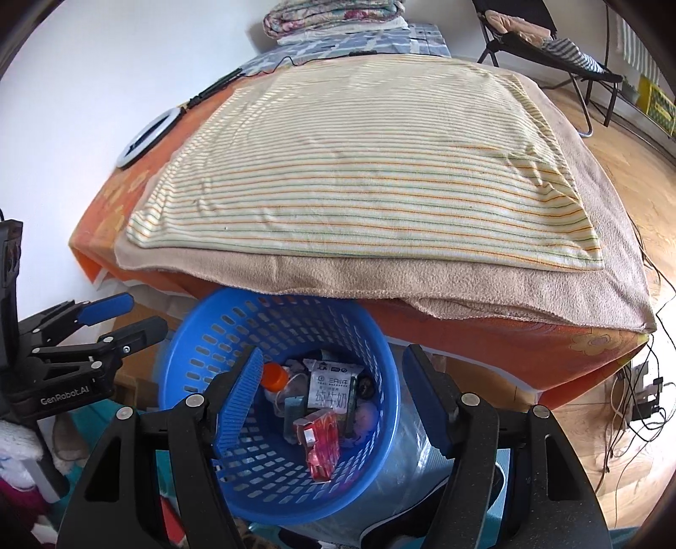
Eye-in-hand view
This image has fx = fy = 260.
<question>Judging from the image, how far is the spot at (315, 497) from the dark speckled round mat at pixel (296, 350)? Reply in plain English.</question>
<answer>No dark speckled round mat in view, so I can't say.</answer>
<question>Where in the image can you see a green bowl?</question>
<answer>This image doesn't seem to have a green bowl in it.</answer>
<question>Point to a red wrapper.</question>
<answer>(321, 439)</answer>
